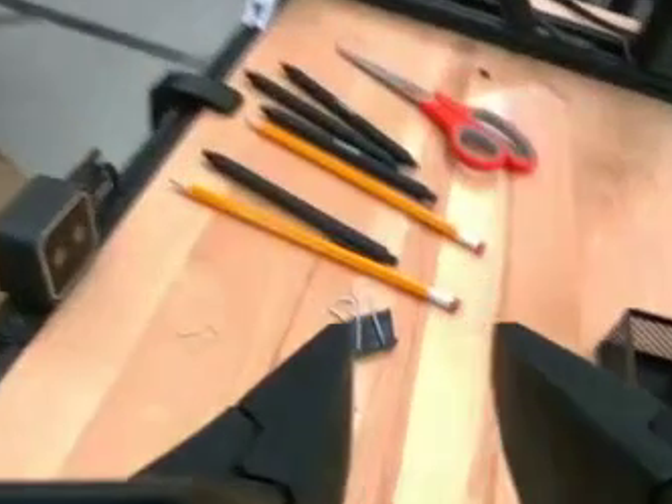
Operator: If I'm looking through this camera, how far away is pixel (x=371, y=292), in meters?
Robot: 0.376m
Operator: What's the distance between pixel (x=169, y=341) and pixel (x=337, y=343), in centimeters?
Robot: 24.8cm
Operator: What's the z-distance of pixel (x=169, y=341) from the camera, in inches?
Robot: 12.9in
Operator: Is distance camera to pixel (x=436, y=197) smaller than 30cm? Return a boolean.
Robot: False
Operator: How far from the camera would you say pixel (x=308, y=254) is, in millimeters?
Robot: 385mm
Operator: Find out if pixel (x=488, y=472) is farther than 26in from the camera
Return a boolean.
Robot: False
